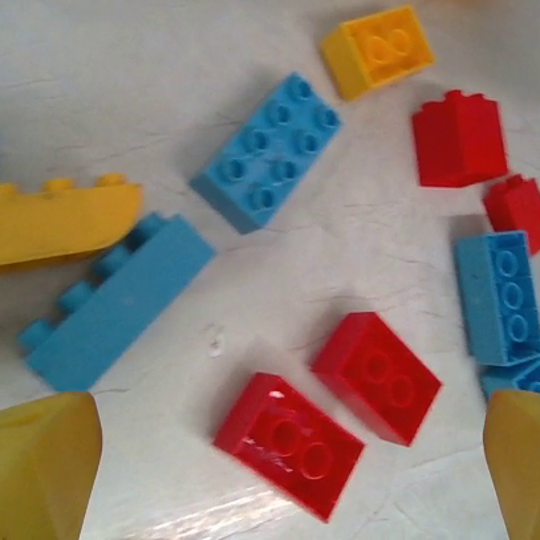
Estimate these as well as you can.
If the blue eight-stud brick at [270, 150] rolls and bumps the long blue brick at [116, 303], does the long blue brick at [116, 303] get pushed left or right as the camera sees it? left
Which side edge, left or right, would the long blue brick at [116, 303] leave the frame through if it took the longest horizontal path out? right
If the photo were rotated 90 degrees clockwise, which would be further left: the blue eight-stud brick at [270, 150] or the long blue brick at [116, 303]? the long blue brick
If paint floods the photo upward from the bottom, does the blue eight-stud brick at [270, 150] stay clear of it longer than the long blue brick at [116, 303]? yes
